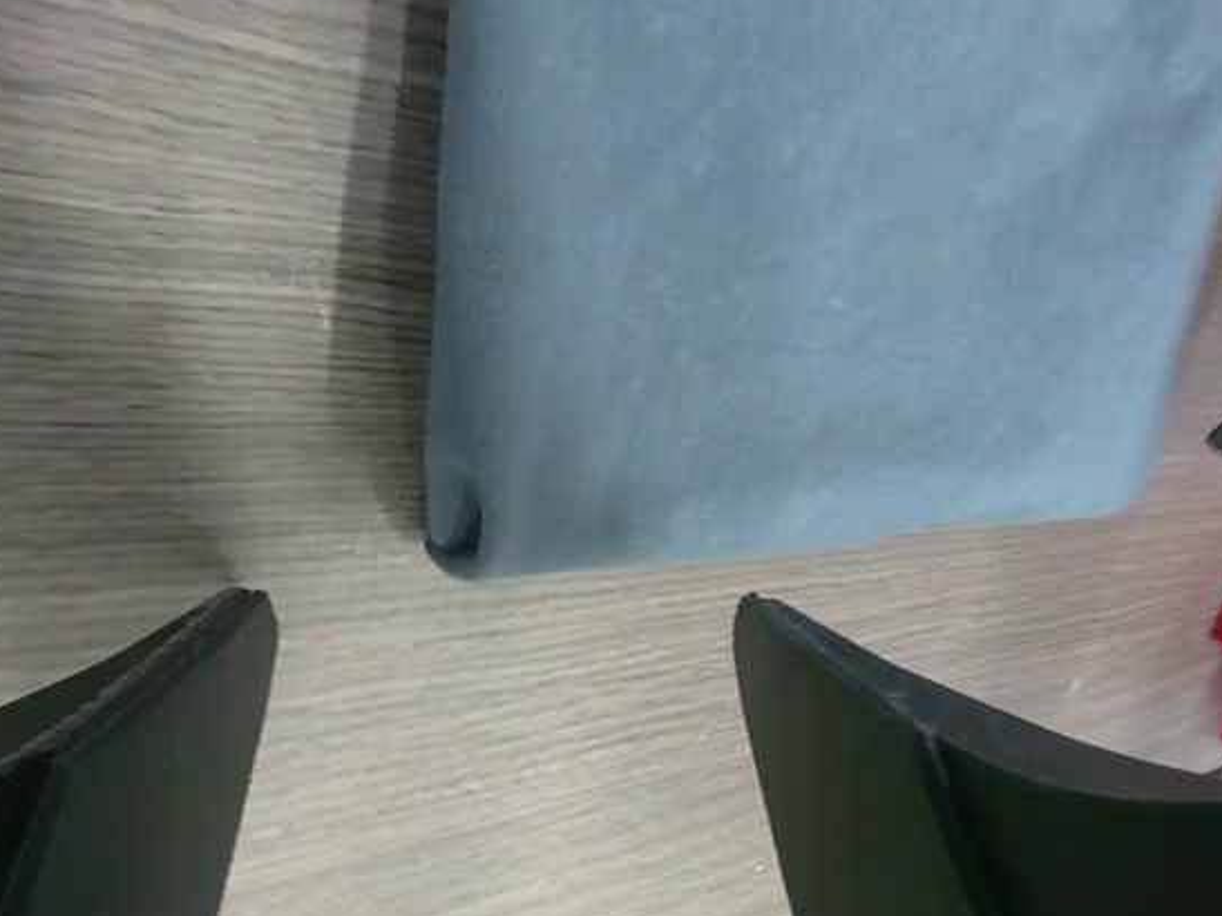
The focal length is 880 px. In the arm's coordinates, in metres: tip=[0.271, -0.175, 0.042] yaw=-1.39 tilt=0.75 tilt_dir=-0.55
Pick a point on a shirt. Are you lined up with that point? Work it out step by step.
Shirt: pixel (812, 258)
Where the gripper would land if lowered straight down: (419, 551)
Offset right in the picture ≈ 0.061 m
Offset up in the picture ≈ 0.057 m
Picture right, in the arm's axes = (cos(yaw), sin(yaw)) = (cos(-1.39), sin(-1.39)) = (0.180, -0.984)
Picture up, in the arm's axes = (-sin(yaw), cos(yaw)) = (0.984, 0.180)
Move = offset right · picture right + offset up · picture up = 0.061 · (0.180, -0.984) + 0.057 · (0.984, 0.180) = (0.067, -0.050) m
New position = tip + move = (0.271, -0.175) + (0.067, -0.050) = (0.338, -0.225) m
Length of the move = √(0.067² + (-0.050)²) = 0.084 m
Lined up (within 0.02 m)? 0.084 ≥ 0.02, so no
